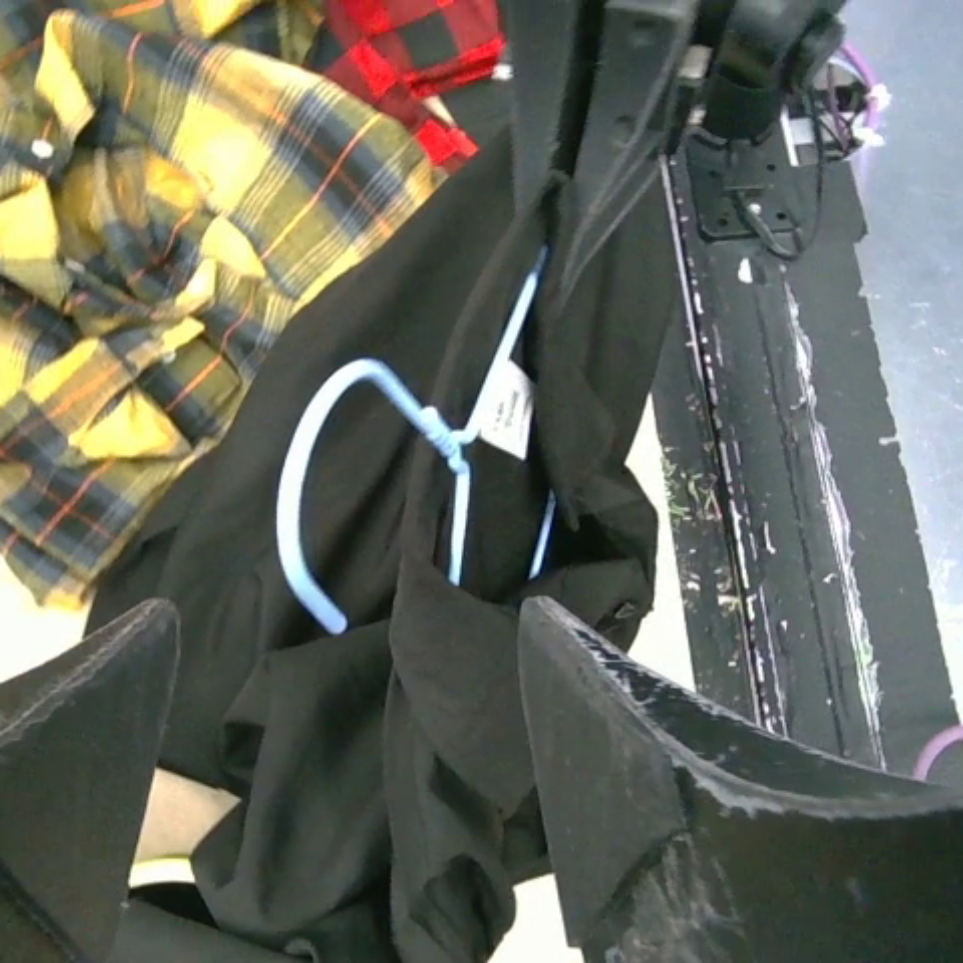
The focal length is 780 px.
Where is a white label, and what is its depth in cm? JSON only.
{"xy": [508, 416], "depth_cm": 28.1}
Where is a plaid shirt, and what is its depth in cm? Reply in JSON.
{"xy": [35, 225], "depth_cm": 46.3}
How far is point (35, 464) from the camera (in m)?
0.48
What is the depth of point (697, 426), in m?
0.53
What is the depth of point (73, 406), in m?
0.48
